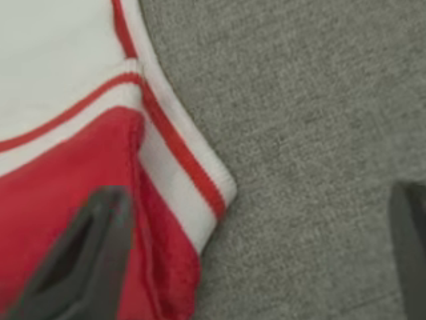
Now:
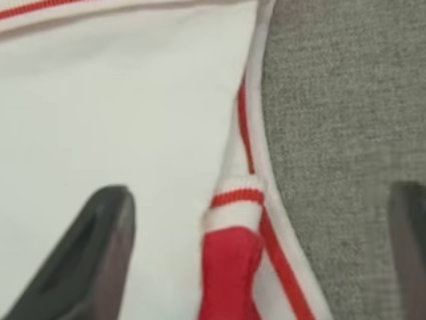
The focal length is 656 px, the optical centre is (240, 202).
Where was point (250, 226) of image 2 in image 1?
[130, 104]
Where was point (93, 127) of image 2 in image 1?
out of view
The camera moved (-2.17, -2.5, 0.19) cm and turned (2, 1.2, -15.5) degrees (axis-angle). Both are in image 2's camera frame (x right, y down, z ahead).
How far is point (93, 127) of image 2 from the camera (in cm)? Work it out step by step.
Match in image 1: out of view, so can't triangulate
Depth ≈ 16.9 cm
